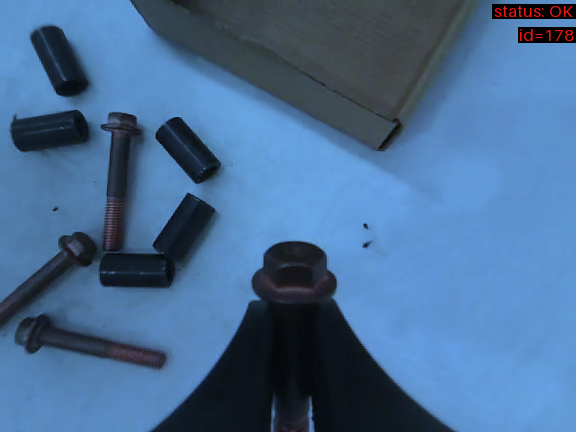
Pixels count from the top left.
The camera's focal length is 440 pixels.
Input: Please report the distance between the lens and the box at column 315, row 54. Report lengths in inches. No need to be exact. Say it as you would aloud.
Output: Nine inches.
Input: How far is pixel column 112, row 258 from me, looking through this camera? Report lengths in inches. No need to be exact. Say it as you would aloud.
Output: Eight inches.
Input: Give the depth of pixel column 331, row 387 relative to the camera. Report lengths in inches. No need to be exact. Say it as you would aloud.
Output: Three inches.
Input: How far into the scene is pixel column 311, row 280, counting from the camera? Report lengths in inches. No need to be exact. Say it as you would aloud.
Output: Four inches.
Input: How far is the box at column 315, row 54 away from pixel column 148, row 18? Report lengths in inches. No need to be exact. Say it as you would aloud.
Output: Three inches.
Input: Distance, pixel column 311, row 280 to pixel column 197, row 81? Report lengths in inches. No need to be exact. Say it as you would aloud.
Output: Six inches.
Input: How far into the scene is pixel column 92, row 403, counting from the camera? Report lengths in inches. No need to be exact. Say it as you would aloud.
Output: Nine inches.
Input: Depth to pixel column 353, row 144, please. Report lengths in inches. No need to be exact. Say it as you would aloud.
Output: Nine inches.
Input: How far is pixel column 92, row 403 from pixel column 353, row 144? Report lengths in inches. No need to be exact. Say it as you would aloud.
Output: Seven inches.
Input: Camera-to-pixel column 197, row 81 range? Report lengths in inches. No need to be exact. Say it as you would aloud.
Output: Nine inches.
